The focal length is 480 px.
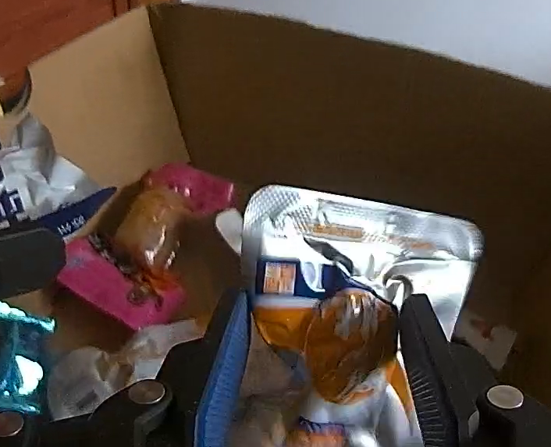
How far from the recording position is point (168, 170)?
0.976 ft

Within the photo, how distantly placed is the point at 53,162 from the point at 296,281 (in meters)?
0.088

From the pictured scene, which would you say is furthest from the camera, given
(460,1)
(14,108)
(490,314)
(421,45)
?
(421,45)

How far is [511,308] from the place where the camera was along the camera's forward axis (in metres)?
0.261

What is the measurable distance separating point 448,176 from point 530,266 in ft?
0.272

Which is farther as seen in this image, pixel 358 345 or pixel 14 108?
pixel 14 108

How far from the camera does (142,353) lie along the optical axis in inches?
8.10

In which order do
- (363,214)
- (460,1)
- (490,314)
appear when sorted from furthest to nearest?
1. (460,1)
2. (490,314)
3. (363,214)

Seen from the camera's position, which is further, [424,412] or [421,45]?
[421,45]

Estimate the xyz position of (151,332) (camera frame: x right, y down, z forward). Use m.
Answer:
(-0.060, 0.052, 0.221)

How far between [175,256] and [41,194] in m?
0.140

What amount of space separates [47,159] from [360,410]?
12.3cm

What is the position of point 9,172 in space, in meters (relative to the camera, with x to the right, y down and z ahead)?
(-0.089, -0.015, 0.142)

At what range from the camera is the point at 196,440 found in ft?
0.248

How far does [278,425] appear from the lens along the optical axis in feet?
0.370

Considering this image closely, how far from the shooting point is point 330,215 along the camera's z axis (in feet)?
0.430

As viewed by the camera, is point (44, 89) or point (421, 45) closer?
point (44, 89)

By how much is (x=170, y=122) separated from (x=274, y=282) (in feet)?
0.763

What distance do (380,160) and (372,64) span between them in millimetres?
60

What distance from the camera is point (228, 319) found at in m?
0.107

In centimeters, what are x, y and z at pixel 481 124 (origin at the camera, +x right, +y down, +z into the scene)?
(10.8, -5.1, 23.3)

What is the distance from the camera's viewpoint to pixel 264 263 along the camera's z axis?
0.408 ft

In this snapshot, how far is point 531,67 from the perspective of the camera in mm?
1600
